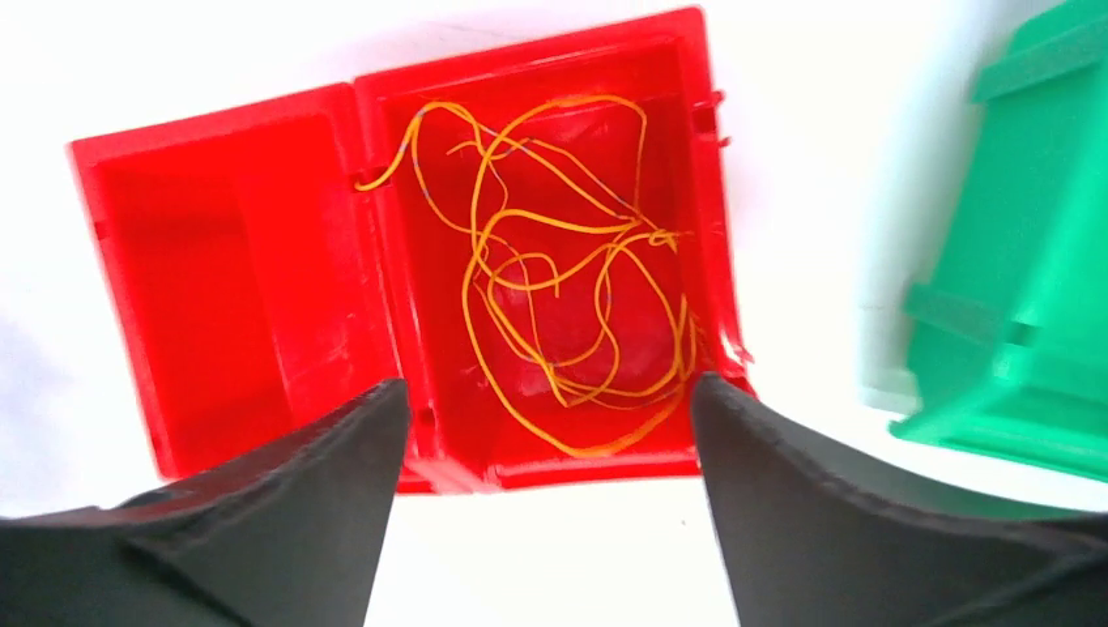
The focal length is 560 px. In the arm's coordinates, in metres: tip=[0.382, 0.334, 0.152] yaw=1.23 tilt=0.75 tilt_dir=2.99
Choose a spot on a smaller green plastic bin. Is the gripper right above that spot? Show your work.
Smaller green plastic bin: pixel (1009, 307)
Spot straight below the gripper: (593, 313)
Offset right in the picture: about 0.139 m
Offset up in the picture: about 0.015 m
Picture right, in the arm's axes = (cos(yaw), sin(yaw)) = (cos(1.23), sin(1.23)) = (0.334, 0.942)
Picture up, in the arm's axes = (-sin(yaw), cos(yaw)) = (-0.942, 0.334)
Move = offset right * picture right + offset up * picture up = 0.139 * (0.334, 0.942) + 0.015 * (-0.942, 0.334) = (0.032, 0.136) m
Target = tip + move = (0.382, 0.334) + (0.032, 0.136) = (0.414, 0.470) m
Length of the move = sqrt(0.032^2 + 0.136^2) = 0.140 m
Lined up (within 0.02 m)? 0.140 >= 0.02, so no
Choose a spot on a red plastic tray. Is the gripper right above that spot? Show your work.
Red plastic tray: pixel (286, 274)
Spot straight below the gripper: (593, 313)
Offset right in the picture: about -0.161 m
Offset up in the picture: about 0.017 m
Picture right, in the arm's axes = (cos(yaw), sin(yaw)) = (cos(1.23), sin(1.23)) = (0.334, 0.942)
Picture up, in the arm's axes = (-sin(yaw), cos(yaw)) = (-0.942, 0.334)
Move = offset right * picture right + offset up * picture up = -0.161 * (0.334, 0.942) + 0.017 * (-0.942, 0.334) = (-0.070, -0.146) m
Target = tip + move = (0.382, 0.334) + (-0.070, -0.146) = (0.312, 0.188) m
Length of the move = sqrt((-0.070)^2 + (-0.146)^2) = 0.162 m
Lined up (within 0.02 m)? 0.162 >= 0.02, so no
